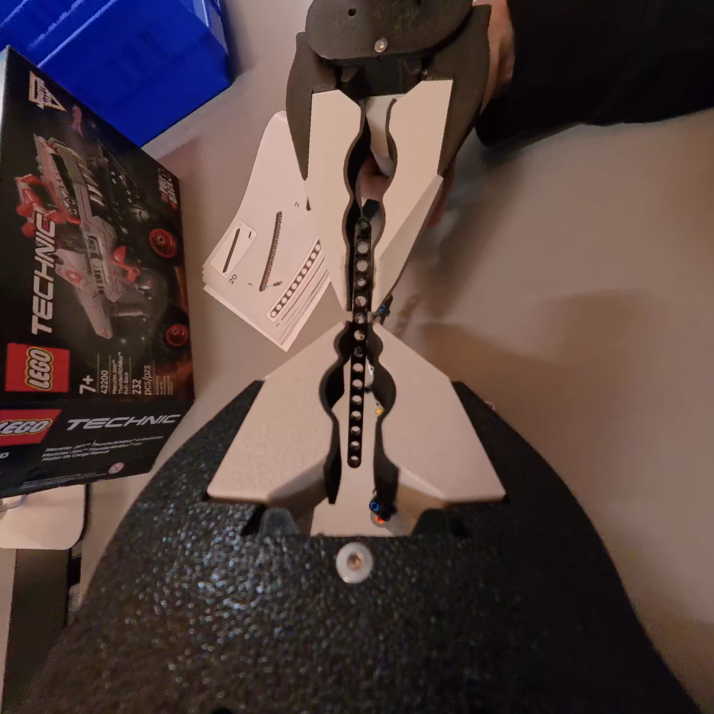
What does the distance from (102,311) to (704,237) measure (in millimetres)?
416

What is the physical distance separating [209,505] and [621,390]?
23.2 centimetres

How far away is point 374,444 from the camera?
0.233 meters

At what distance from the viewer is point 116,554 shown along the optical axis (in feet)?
0.178

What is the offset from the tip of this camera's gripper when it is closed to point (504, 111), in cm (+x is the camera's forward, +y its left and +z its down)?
(5.4, -10.2, -15.5)

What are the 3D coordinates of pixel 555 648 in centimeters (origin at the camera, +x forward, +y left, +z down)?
(4.1, -2.7, 4.0)

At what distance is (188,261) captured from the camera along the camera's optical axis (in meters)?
0.326

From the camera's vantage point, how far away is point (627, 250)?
19.6cm

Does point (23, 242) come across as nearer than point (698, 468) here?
No

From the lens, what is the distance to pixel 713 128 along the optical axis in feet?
0.621

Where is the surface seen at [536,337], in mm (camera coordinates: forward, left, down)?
(206, -124, -14)

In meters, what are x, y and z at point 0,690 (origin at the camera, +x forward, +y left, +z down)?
(0.327, 0.389, 0.364)

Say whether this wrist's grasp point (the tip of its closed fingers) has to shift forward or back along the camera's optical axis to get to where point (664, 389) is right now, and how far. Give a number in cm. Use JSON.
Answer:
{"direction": "forward", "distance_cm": 2.7}

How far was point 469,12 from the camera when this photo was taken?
124 millimetres

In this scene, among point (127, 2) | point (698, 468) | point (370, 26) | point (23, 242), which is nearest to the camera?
point (370, 26)

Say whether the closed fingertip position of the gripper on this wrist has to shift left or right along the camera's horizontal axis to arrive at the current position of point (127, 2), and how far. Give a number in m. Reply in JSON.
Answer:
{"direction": "left", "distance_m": 0.196}

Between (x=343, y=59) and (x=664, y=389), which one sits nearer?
(x=343, y=59)

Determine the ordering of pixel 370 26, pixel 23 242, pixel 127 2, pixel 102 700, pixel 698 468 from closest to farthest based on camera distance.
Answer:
1. pixel 102 700
2. pixel 370 26
3. pixel 698 468
4. pixel 23 242
5. pixel 127 2

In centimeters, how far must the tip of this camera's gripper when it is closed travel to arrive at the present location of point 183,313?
23.8

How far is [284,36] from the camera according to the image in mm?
325

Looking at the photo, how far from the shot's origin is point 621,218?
0.199m

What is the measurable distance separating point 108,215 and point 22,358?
14.3cm

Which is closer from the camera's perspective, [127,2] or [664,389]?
[664,389]

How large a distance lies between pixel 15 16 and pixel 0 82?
0.332m

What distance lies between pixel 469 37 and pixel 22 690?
0.659m

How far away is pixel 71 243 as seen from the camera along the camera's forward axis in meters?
0.224

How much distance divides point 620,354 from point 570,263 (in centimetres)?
6.8
